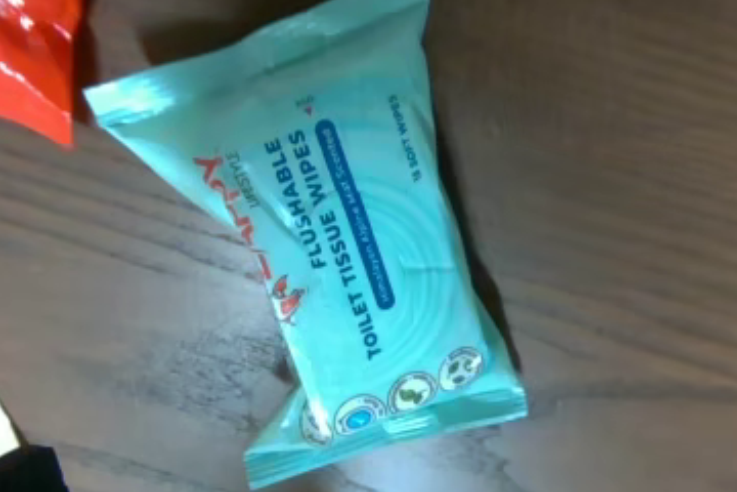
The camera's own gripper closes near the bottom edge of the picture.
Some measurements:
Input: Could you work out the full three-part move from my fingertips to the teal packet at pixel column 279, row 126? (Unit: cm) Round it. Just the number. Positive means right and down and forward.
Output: [-2, -3, +8]
